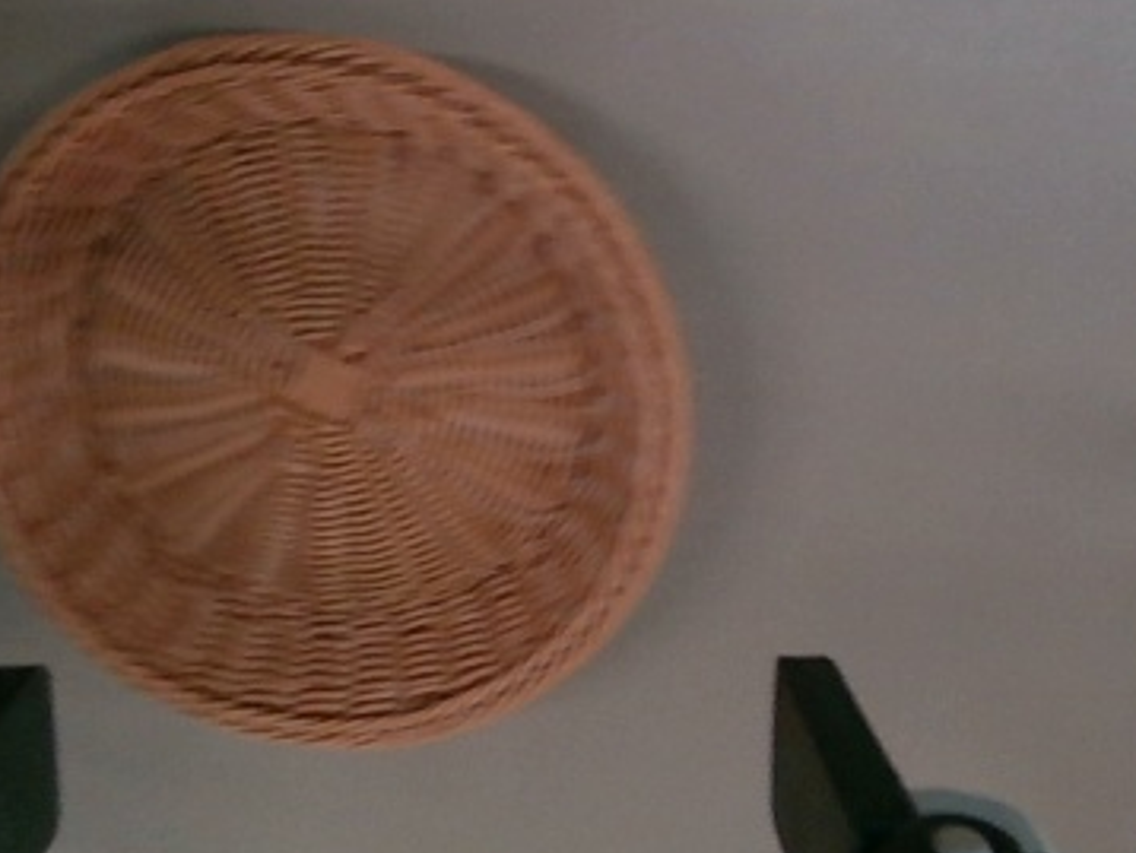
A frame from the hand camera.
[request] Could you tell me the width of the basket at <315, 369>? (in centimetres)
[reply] 29.2 centimetres
